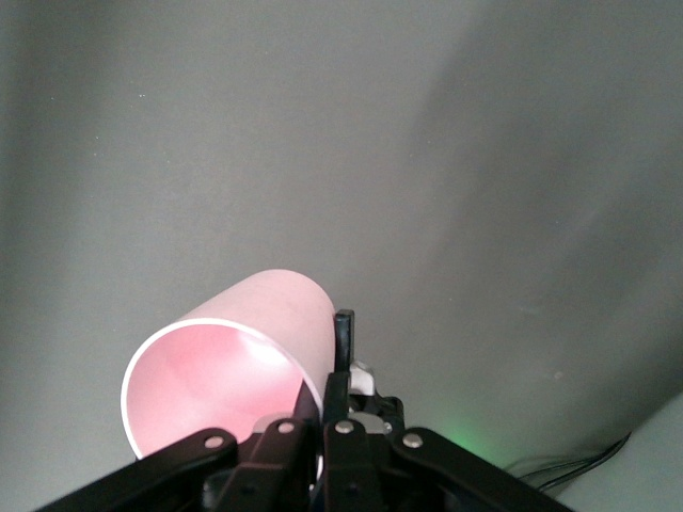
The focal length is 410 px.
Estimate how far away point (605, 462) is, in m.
0.74
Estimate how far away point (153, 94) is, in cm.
48.6
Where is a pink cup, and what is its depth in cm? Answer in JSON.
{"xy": [228, 367], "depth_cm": 22.4}
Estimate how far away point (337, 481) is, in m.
0.09
